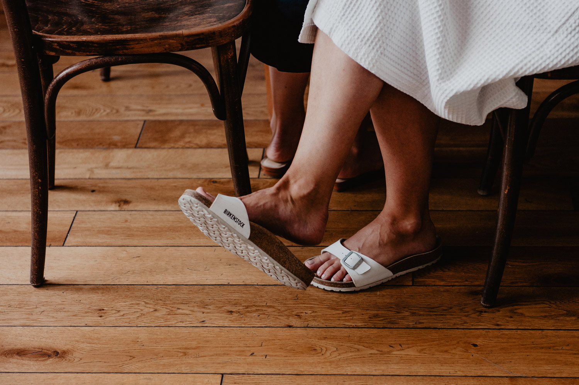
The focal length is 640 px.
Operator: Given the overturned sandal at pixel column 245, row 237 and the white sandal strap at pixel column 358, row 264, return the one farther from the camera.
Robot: the white sandal strap
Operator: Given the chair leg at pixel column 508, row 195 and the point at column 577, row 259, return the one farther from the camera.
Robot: the point at column 577, row 259
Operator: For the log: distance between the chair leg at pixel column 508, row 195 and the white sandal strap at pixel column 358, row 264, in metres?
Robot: 0.282 m
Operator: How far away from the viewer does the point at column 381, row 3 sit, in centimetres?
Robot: 88.3 cm
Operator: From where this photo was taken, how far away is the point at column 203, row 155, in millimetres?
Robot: 1516 mm
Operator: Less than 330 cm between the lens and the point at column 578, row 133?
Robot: yes
